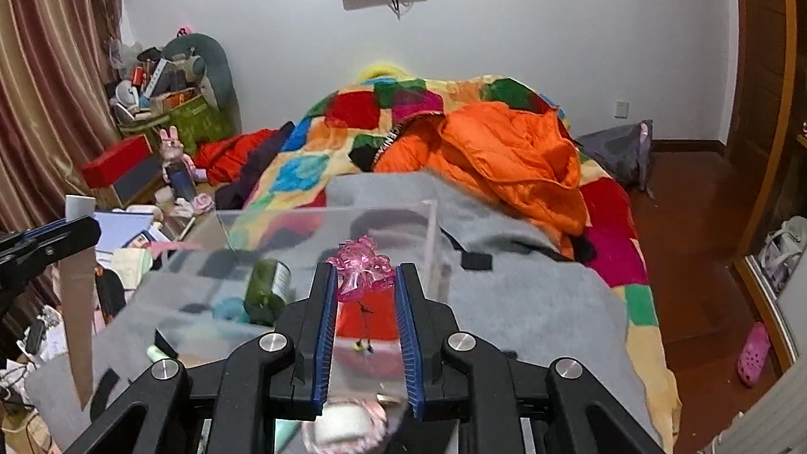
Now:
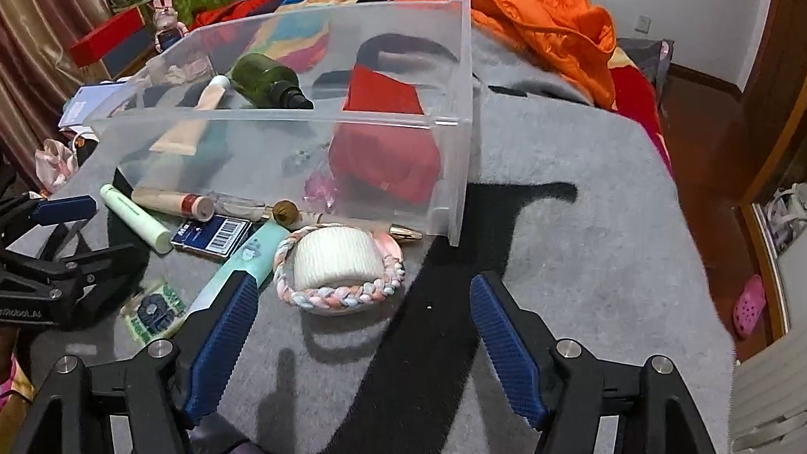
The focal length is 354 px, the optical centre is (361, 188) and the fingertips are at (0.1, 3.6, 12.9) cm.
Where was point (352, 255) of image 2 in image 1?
[351, 424]
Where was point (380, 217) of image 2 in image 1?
[370, 388]
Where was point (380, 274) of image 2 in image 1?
[370, 432]
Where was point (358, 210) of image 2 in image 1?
[355, 383]
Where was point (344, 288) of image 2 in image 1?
[347, 444]
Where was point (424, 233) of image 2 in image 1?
[402, 397]
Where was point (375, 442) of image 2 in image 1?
out of view
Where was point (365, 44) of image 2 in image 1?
[356, 220]
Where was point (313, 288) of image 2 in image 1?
[328, 444]
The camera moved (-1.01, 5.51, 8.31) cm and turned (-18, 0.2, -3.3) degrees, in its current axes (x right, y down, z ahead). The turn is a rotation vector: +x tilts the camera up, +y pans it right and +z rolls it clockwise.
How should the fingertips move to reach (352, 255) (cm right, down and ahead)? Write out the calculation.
In image 1: (351, 424)
Lens distortion: too large to triangulate
Estimated depth ≈ 13.7 cm
Right of the camera = (x - centre x) * depth / focal length = (352 - 361) * 13.7 / 354 = -0.3 cm
Down from the camera = (y - centre y) * depth / focal length = (255 - 188) * 13.7 / 354 = 2.6 cm
Offset = (right, down, depth) - fingertips = (-0.3, 2.6, 13.7) - (0.1, 3.6, 12.9) = (-0.4, -1.0, 0.8) cm
Is that point where the fingertips would close? maybe
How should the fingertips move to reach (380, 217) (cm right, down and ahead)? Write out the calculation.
In image 1: (370, 388)
Lens distortion: too large to triangulate
Estimated depth ≈ 18.0 cm
Right of the camera = (x - centre x) * depth / focal length = (380 - 361) * 18.0 / 354 = 1.0 cm
Down from the camera = (y - centre y) * depth / focal length = (217 - 188) * 18.0 / 354 = 1.5 cm
Offset = (right, down, depth) - fingertips = (1.0, 1.5, 18.0) - (0.1, 3.6, 12.9) = (0.9, -2.1, 5.1) cm
Is that point where the fingertips would close? no
